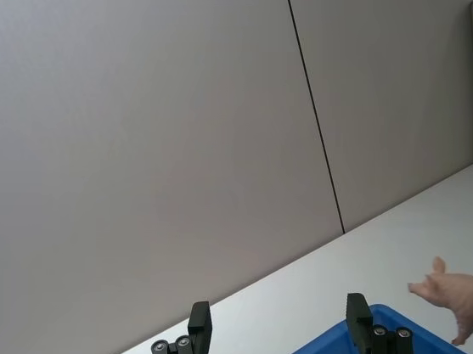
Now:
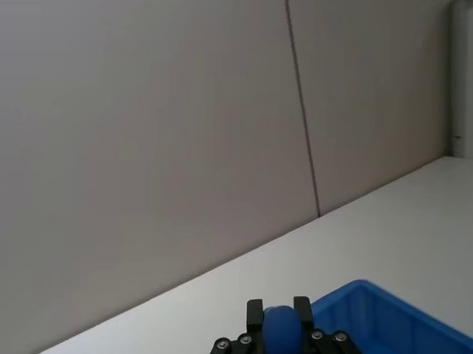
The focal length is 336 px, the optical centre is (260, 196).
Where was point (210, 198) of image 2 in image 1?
[230, 221]
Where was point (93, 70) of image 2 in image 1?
[112, 110]
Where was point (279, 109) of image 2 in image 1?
[294, 128]
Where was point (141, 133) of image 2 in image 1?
[159, 164]
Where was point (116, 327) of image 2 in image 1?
[144, 352]
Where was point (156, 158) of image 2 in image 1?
[175, 186]
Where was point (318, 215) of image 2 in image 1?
[343, 231]
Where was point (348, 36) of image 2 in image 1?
[361, 50]
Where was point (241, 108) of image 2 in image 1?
[255, 131]
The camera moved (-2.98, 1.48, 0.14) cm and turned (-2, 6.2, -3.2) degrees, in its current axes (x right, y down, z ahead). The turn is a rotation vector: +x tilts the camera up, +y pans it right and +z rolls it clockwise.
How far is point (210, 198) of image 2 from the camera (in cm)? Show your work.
Match in image 1: (230, 221)
Lens distortion: small
Corrected for the turn = (230, 221) rotated by (2, -6.2, 3.2) degrees = (192, 207)
Parallax in x = 192 - 210 = -18 px
Pixels from centre = 192 - 260 = -68 px
Depth = (focal length * move right - pixels from centre * move ahead) / parallax = (336 * (-2.98) - (-68) * 0.14) / (-18) = (-1001.28 - (-9.52)) / (-18) = -991.76 / (-18) = 55.1 cm
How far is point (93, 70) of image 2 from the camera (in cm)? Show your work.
Match in image 1: (112, 110)
Lens distortion: small
Corrected for the turn = (112, 110) rotated by (2, -6.2, 3.2) degrees = (70, 82)
Parallax in x = 70 - 93 = -23 px
Pixels from centre = 70 - 260 = -190 px
Depth = (focal length * move right - pixels from centre * move ahead) / parallax = (336 * (-2.98) - (-190) * 0.14) / (-23) = (-1001.28 - (-26.6)) / (-23) = -974.68 / (-23) = 42.4 cm
